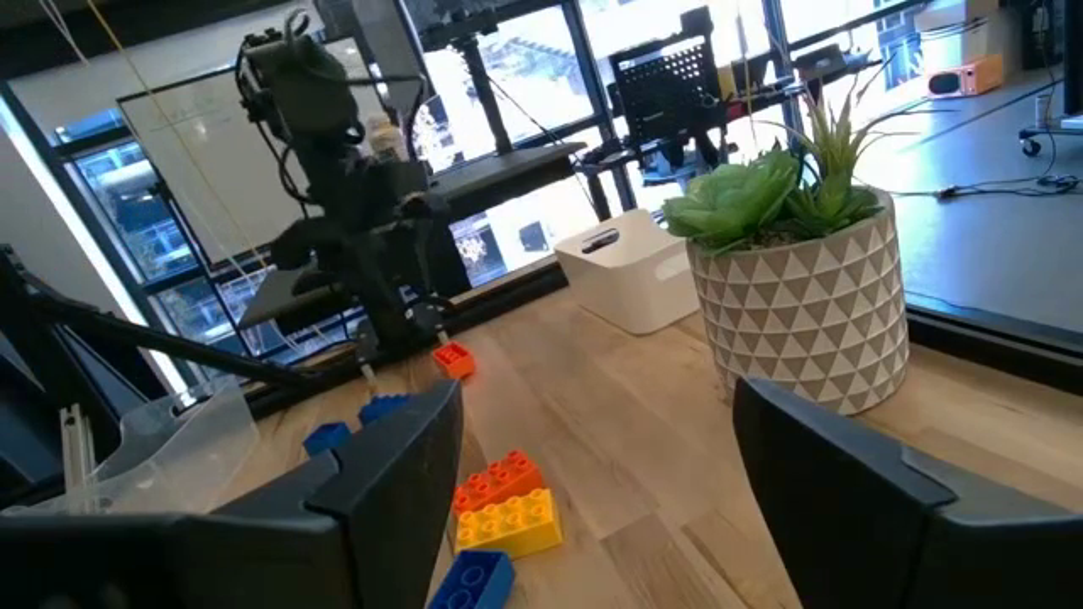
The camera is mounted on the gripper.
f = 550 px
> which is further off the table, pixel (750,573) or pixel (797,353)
pixel (797,353)
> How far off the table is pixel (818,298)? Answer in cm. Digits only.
9.3
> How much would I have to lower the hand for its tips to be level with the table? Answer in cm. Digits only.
19.3
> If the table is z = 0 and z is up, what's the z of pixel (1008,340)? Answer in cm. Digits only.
1.5
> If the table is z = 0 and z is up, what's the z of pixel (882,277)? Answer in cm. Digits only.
9.0
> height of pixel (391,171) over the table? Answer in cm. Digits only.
23.4
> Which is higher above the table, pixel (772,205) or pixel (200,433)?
pixel (772,205)
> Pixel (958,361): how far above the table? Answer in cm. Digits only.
0.0
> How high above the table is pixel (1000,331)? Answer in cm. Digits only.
1.6
